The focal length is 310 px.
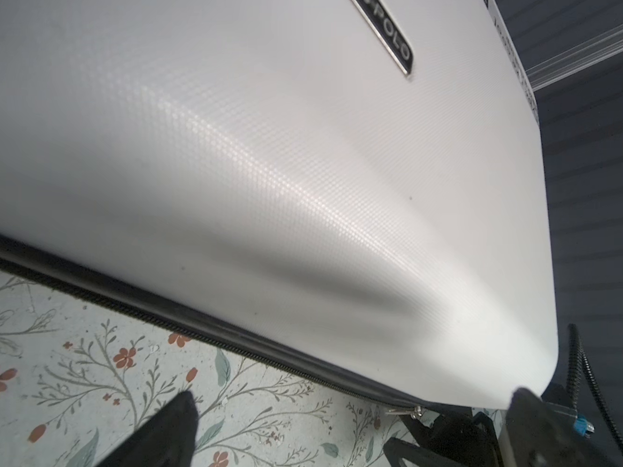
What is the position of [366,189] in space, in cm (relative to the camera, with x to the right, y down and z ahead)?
(1.7, -1.2, 9.3)

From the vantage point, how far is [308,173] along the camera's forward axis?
82 millimetres

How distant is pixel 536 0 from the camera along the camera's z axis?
502 mm

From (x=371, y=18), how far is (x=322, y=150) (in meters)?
0.06

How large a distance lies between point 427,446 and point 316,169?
0.32 meters

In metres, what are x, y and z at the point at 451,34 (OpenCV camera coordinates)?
(0.076, -0.100, 0.159)

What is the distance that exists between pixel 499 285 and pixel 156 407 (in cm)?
23.7

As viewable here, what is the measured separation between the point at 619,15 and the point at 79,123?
0.86m

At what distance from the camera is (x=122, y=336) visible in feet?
0.77

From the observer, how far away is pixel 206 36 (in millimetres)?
70

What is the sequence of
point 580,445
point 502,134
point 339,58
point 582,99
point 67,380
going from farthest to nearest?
point 582,99 > point 67,380 > point 502,134 > point 339,58 > point 580,445

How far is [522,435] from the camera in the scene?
0.260 ft

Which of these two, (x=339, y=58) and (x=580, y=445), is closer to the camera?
(x=580, y=445)

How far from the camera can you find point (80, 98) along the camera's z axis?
0.217 feet

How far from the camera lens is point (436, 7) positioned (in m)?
0.15

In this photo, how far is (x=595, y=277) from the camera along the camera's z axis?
22.35 inches

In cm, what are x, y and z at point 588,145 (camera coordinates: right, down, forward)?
(58.5, -17.4, 59.3)

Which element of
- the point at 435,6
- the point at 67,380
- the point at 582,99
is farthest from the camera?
the point at 582,99

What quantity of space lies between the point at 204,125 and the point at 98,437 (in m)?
0.23

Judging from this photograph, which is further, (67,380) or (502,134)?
(67,380)

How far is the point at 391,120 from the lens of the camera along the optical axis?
10.6cm

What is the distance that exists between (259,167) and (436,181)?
0.07m
